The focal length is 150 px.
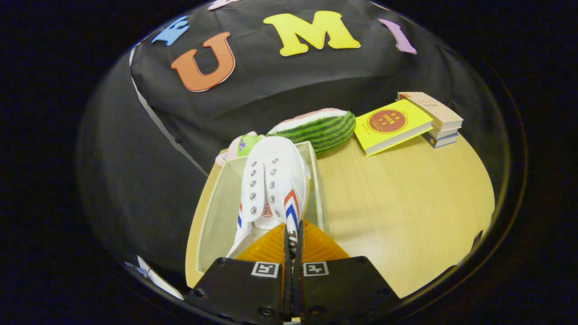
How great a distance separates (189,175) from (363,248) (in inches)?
37.07

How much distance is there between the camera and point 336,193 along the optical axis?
34.7 centimetres

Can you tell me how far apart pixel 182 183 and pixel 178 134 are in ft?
1.121

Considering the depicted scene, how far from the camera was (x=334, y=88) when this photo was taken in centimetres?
53.1

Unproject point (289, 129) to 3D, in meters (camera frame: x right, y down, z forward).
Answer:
(-0.010, -0.107, 0.377)

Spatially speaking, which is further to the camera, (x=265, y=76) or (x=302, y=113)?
(x=302, y=113)

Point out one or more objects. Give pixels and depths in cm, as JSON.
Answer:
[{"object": "open cream storage box", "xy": [216, 212], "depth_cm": 23.1}, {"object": "yellow book", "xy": [390, 124], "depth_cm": 36.8}, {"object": "wooden table", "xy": [397, 203], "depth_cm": 27.1}, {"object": "watermelon-slice plush", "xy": [321, 128], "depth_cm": 37.1}, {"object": "white canvas shoe", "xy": [270, 185], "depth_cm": 16.3}]

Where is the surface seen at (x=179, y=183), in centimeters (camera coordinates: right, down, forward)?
(-66.5, 12.9, 65.4)

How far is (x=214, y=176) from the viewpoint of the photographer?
571mm

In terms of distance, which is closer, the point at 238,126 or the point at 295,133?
the point at 295,133

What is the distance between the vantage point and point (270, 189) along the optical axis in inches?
6.34

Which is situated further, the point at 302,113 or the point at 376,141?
the point at 302,113

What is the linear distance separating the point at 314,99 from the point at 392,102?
42.2 centimetres

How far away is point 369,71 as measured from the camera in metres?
0.445

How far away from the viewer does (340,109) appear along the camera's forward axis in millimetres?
604

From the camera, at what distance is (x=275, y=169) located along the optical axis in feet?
0.576

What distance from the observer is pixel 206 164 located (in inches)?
32.97

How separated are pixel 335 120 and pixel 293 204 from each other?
1.042ft
